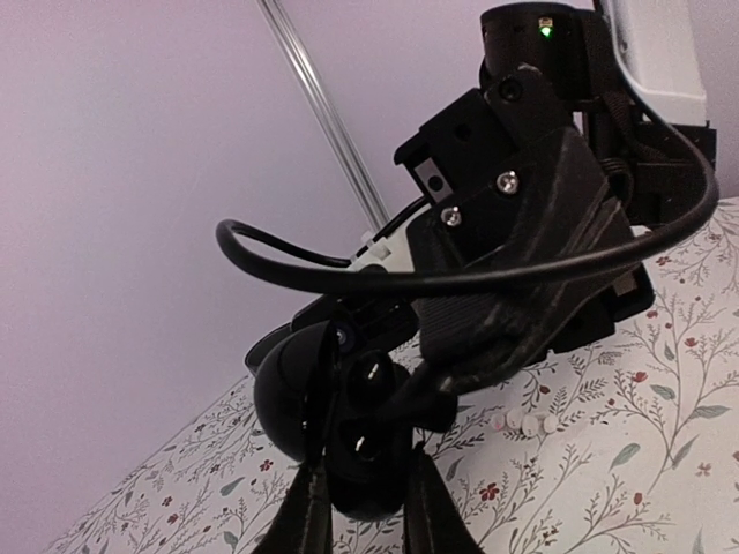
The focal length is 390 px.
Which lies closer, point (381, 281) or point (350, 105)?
point (381, 281)

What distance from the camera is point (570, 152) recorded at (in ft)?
0.297

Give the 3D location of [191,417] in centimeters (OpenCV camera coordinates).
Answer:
(-26.7, 22.1, 53.3)

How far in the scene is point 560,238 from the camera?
7.7 centimetres

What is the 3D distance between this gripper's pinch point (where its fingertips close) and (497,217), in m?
0.080

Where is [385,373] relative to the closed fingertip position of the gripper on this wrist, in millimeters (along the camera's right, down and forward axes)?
(5, -26, 6)

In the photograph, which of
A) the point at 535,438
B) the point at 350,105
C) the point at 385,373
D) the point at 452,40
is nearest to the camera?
the point at 385,373

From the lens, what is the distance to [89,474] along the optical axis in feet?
1.343

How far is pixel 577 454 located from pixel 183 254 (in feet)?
1.842

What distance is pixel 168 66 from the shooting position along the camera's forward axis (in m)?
0.552

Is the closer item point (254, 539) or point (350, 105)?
point (254, 539)

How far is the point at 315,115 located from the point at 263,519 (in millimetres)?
720

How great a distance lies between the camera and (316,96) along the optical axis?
75.5cm

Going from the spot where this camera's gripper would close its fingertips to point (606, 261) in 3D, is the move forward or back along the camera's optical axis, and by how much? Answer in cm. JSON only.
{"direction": "back", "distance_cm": 3.0}

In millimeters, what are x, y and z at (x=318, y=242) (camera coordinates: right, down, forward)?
(-90, -55, 740)

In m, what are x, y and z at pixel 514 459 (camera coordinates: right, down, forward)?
(0.105, 0.133, 0.243)

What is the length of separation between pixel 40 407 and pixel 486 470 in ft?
1.773

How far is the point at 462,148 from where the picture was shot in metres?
0.133

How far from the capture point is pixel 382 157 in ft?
2.489

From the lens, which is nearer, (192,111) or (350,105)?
(192,111)

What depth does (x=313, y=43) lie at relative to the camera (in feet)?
2.305

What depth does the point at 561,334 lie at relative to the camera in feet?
0.428

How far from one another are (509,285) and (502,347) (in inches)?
0.44

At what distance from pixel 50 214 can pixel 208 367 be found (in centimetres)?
33.2

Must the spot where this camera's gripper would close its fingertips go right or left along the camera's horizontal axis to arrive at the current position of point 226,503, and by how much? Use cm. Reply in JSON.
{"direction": "left", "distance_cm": 13.8}

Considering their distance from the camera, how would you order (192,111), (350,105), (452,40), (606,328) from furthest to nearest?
(350,105), (192,111), (452,40), (606,328)

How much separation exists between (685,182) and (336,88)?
27.65 inches
